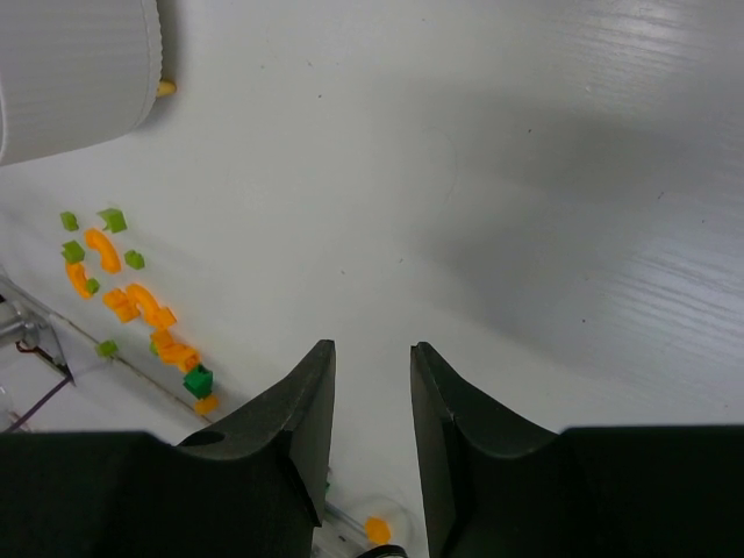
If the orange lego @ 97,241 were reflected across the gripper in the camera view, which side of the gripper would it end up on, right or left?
right
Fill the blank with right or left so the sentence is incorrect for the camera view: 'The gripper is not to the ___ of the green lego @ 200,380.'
right
